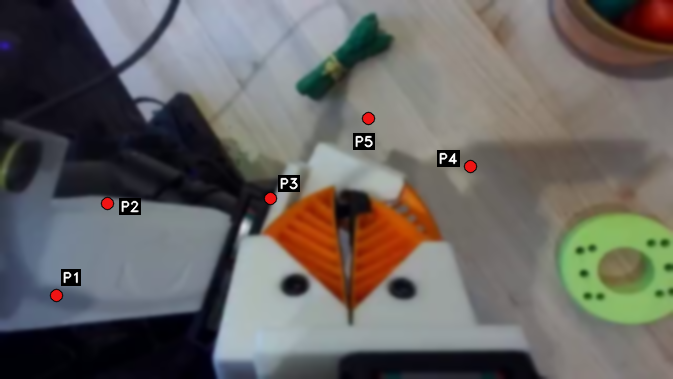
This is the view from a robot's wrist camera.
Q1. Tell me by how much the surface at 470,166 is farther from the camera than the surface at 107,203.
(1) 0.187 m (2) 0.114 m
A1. 1

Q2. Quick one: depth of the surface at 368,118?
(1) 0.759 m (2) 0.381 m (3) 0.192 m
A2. 2

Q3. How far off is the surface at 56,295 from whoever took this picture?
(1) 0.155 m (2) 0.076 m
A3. 1

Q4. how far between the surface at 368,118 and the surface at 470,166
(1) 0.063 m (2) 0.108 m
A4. 2

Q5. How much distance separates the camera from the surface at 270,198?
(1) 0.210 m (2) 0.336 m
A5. 1

